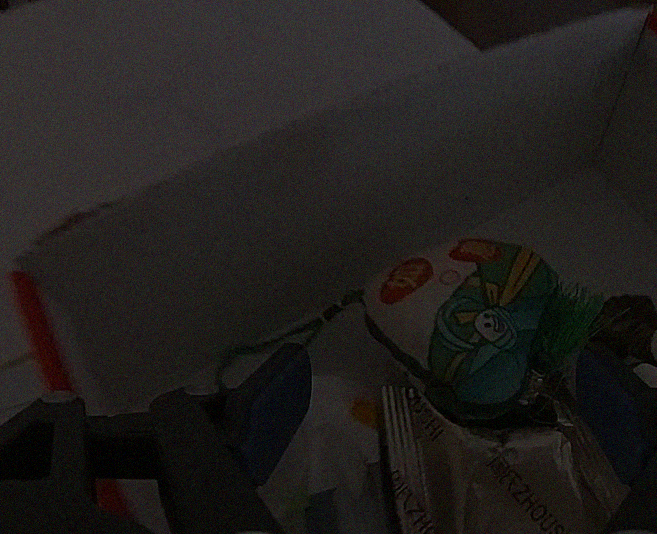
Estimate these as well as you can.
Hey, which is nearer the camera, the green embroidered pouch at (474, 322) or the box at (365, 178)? Should be the green embroidered pouch.
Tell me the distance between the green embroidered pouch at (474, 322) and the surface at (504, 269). Estimated: 3.0 centimeters.
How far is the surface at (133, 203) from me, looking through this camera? It's about 18.7 centimeters away.
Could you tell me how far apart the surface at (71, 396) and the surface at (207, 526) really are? About 4.7 centimeters, straight-line.
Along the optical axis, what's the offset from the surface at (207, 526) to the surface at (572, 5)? Just about 159.7 centimeters.
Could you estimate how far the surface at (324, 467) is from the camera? Its depth is about 18.7 centimeters.
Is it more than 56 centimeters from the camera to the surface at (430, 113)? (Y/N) N
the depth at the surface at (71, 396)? Maybe 10.4 centimeters.
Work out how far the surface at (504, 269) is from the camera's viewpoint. Close to 21.6 centimeters.
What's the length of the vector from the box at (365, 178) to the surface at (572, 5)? Estimated: 173.0 centimeters.
